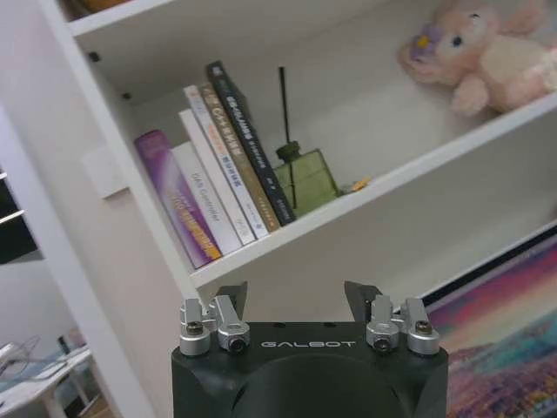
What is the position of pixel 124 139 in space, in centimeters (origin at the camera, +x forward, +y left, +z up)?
(42.5, 19.4, 9.2)

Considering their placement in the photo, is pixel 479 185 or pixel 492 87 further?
pixel 479 185

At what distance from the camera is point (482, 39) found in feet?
2.106

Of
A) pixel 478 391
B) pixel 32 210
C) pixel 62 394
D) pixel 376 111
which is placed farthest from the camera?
pixel 62 394

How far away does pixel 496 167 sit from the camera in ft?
2.437

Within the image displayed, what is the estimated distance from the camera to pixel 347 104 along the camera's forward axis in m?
0.710

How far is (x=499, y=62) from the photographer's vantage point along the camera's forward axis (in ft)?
2.110

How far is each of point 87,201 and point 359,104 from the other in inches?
22.56

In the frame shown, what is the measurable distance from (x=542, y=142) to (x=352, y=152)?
0.442 metres

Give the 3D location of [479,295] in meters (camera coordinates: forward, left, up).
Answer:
(0.380, -0.223, -0.092)

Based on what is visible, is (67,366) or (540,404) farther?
(67,366)

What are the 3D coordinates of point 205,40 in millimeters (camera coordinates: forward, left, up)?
(550, 119, 280)

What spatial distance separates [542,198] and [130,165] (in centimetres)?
83.6

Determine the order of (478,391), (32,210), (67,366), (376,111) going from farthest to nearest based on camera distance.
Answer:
1. (67,366)
2. (376,111)
3. (32,210)
4. (478,391)

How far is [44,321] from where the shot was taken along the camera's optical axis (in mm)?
3950

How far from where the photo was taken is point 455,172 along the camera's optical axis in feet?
2.395

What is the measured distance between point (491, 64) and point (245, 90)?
18.74 inches

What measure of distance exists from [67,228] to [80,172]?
0.107m

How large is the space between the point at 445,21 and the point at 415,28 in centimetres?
8.2

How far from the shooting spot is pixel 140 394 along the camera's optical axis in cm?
62.8

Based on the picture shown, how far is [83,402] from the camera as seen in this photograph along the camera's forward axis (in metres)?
3.655

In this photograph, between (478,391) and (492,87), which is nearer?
(478,391)

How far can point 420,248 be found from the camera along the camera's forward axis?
71.3cm
